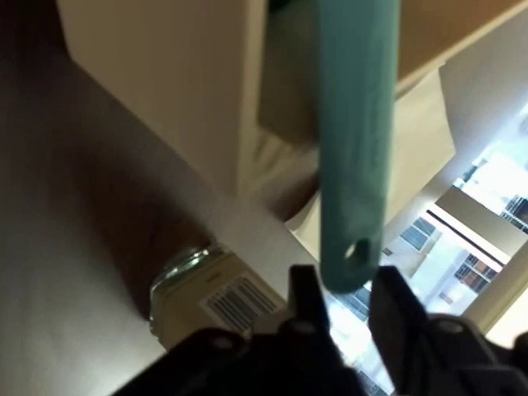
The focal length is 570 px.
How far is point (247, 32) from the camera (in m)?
0.083
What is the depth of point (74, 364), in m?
0.246
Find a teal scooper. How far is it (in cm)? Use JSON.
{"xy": [373, 55], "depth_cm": 9.9}
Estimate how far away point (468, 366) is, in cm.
10.6
